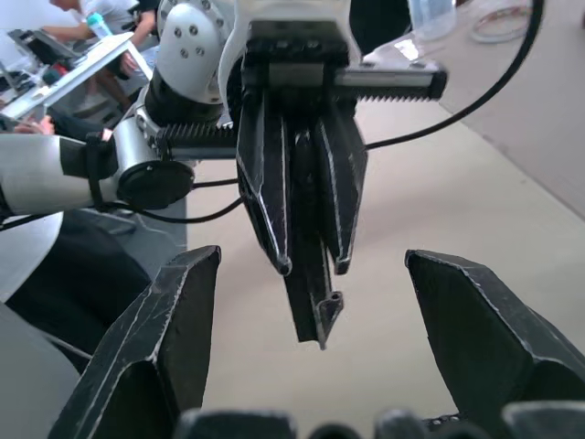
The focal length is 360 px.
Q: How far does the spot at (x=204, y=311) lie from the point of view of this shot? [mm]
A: 85
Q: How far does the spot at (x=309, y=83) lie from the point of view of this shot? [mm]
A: 124
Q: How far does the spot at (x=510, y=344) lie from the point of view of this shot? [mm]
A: 62
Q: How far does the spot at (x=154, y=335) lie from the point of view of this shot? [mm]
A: 62
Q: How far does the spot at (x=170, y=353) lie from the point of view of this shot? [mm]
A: 64
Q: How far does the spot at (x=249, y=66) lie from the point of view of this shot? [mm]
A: 126
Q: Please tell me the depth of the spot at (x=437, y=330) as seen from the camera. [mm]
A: 88
